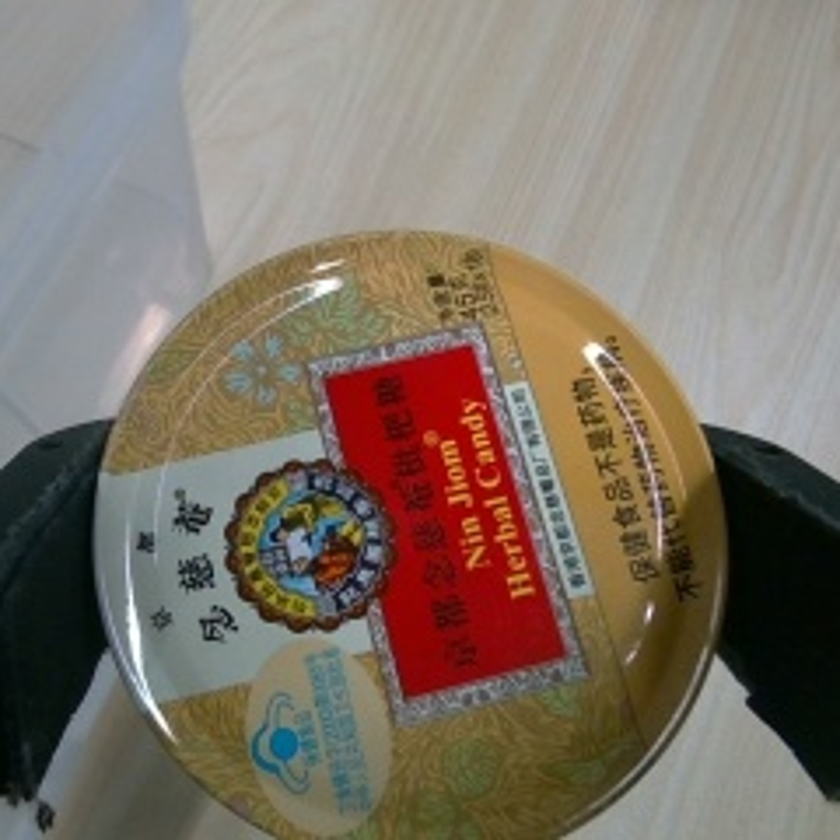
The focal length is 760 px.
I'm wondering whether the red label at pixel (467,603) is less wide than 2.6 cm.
Yes
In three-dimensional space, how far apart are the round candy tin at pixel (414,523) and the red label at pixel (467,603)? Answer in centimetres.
1.0 cm
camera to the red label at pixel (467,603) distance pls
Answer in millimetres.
78 mm
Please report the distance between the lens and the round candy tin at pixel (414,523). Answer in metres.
0.079 m
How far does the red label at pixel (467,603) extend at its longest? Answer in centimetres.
3.4 cm
